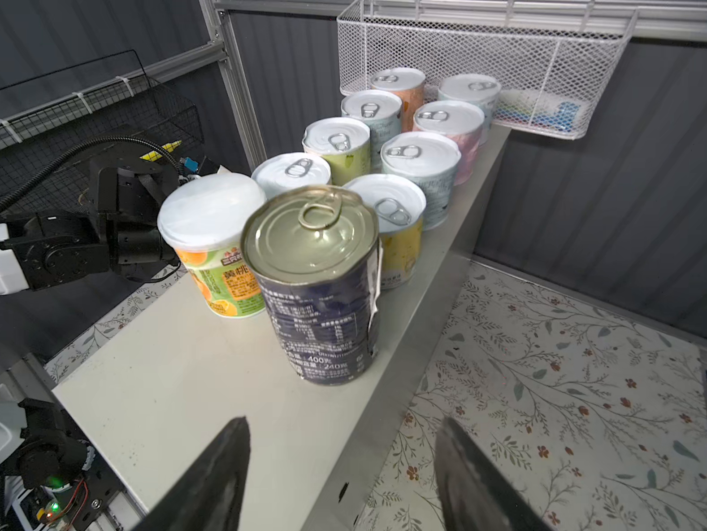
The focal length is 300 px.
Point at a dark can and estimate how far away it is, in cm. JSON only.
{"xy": [312, 251], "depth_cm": 15.4}
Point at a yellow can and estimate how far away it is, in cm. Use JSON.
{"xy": [390, 193], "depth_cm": 25.3}
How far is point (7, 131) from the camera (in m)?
0.509
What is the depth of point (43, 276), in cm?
32.2
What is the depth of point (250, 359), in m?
0.230
